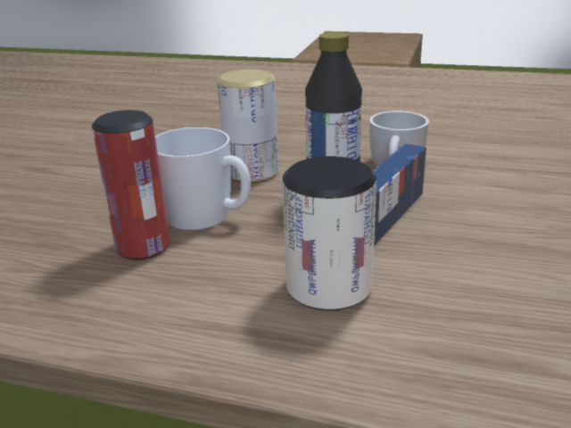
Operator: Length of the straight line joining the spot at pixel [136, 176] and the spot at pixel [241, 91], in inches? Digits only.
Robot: 7.3
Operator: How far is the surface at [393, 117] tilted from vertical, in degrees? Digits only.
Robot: 1
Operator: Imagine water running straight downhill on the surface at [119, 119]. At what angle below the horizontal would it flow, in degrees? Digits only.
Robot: 0
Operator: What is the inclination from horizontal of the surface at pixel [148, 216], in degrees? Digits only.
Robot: 90
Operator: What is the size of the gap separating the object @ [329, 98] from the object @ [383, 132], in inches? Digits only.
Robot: 1.4
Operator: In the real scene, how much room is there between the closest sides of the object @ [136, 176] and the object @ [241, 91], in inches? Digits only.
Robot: 5.5
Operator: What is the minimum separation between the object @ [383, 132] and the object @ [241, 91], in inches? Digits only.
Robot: 4.5
